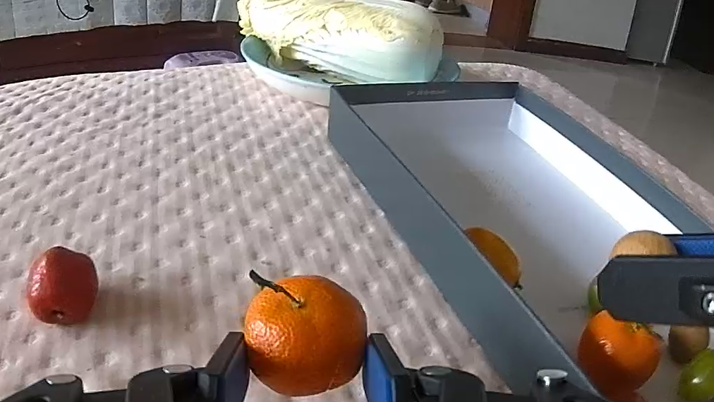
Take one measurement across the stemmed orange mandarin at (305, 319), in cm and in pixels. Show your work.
Actual span ≈ 3.5 cm
Edges: (301, 396), (308, 275)
Span in pixels = √((308 - 301)² + (396 - 275)²) = 121 px
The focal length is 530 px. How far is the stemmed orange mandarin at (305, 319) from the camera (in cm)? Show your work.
Depth = focal length × actual span / span in pixels = 530 × 3.5 / 121 = 15.3 cm
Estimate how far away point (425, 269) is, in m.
0.269
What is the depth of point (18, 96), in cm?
42.3
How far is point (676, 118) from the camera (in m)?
2.025
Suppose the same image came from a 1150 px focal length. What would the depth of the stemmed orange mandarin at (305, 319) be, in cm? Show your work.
Depth = focal length × actual span / span in pixels = 1150 × 3.5 / 121 = 33.3 cm
